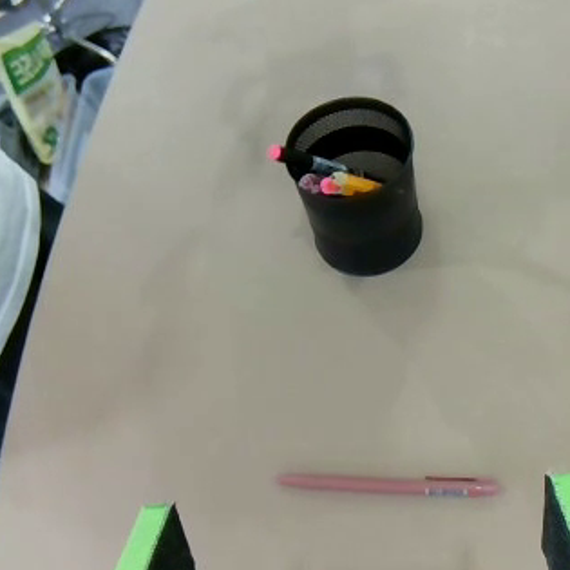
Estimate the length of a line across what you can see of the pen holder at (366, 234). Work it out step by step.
Actual span: about 12.5 cm
Edges: (339, 99), (382, 271)
Span in the image = sqrt((382 - 339)^2 + (271 - 99)^2) = 177 px
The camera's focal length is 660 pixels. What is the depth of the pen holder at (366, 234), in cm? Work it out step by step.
Depth = focal length * actual span / span in the image = 660 * 12.5 / 177 = 46.6 cm
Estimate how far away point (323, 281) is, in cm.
48.2
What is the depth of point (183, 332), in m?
0.482
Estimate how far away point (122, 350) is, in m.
0.484
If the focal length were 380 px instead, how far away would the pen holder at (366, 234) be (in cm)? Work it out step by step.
Depth = focal length * actual span / span in the image = 380 * 12.5 / 177 = 26.8 cm
